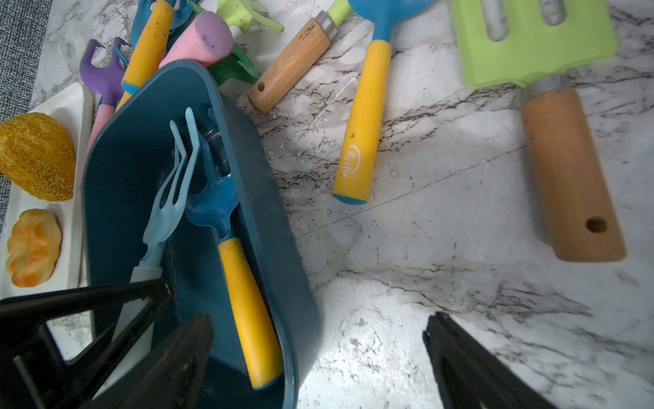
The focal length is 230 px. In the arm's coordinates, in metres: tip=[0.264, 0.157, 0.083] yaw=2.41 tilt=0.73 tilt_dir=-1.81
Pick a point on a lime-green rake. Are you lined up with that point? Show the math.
Lime-green rake: at (528, 60)
Spot straight below the gripper: (360, 292)
Offset right in the picture ≈ 0.106 m
Offset up in the picture ≈ 0.133 m
Picture right, in the arm's axes = (cos(yaw), sin(yaw)) = (cos(2.41), sin(2.41)) = (-0.744, 0.668)
Picture up, in the arm's axes = (-sin(yaw), cos(yaw)) = (-0.668, -0.744)
Move = offset right × picture right + offset up × picture up = 0.106 × (-0.744, 0.668) + 0.133 × (-0.668, -0.744) = (-0.168, -0.028) m
Target = tip + move = (0.264, 0.157) + (-0.168, -0.028) = (0.096, 0.129) m
Length of the move = √((-0.168)² + (-0.028)²) = 0.170 m
Lined up (within 0.02 m)? 0.170 ≥ 0.02, so no
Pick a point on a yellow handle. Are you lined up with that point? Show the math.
Yellow handle: at (355, 169)
Spot straight below the gripper: (360, 292)
Offset right in the picture ≈ 0.005 m (measured in the arm's xy plane; from this camera angle, the point appears left of the landing spot)
Offset up in the picture ≈ 0.077 m
Picture right, in the arm's axes = (cos(yaw), sin(yaw)) = (cos(2.41), sin(2.41)) = (-0.744, 0.668)
Picture up, in the arm's axes = (-sin(yaw), cos(yaw)) = (-0.668, -0.744)
Move = offset right × picture right + offset up × picture up = 0.005 × (-0.744, 0.668) + 0.077 × (-0.668, -0.744) = (-0.055, -0.054) m
Target = tip + move = (0.264, 0.157) + (-0.055, -0.054) = (0.209, 0.103) m
Length of the move = √((-0.055)² + (-0.054)²) = 0.077 m
Lined up (within 0.02 m)? 0.077 ≥ 0.02, so no
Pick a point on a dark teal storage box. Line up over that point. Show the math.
Dark teal storage box: at (130, 159)
Spot straight below the gripper: (360, 292)
Offset right in the picture ≈ -0.214 m
Offset up in the picture ≈ 0.104 m
Picture right, in the arm's axes = (cos(yaw), sin(yaw)) = (cos(2.41), sin(2.41)) = (-0.744, 0.668)
Picture up, in the arm's axes = (-sin(yaw), cos(yaw)) = (-0.668, -0.744)
Move = offset right × picture right + offset up × picture up = -0.214 × (-0.744, 0.668) + 0.104 × (-0.668, -0.744) = (0.090, -0.220) m
Target = tip + move = (0.264, 0.157) + (0.090, -0.220) = (0.354, -0.063) m
Length of the move = √(0.090² + (-0.220)²) = 0.238 m
Lined up before the move (within 0.02 m)? 0.238 ≥ 0.02, so no
